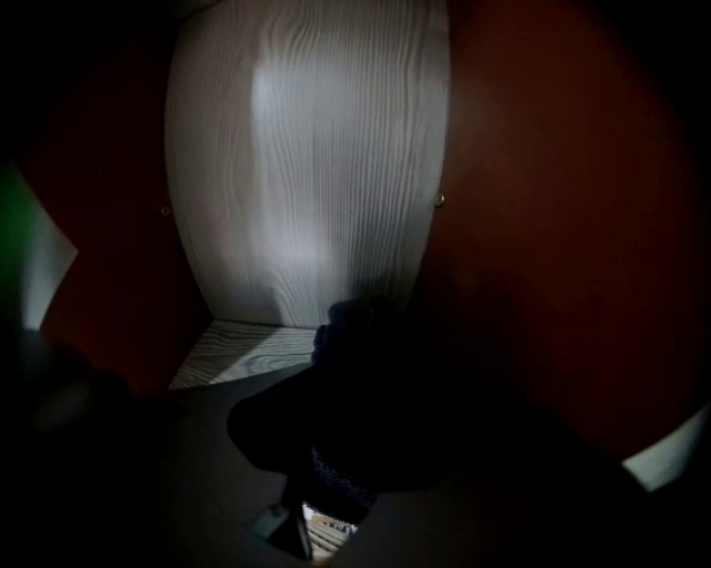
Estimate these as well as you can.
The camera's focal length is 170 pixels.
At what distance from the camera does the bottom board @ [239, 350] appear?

0.126 m

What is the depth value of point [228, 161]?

0.079 m

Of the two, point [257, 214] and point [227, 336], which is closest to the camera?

point [257, 214]

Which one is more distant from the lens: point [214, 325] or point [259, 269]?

point [214, 325]

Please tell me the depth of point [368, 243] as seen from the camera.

0.112 m

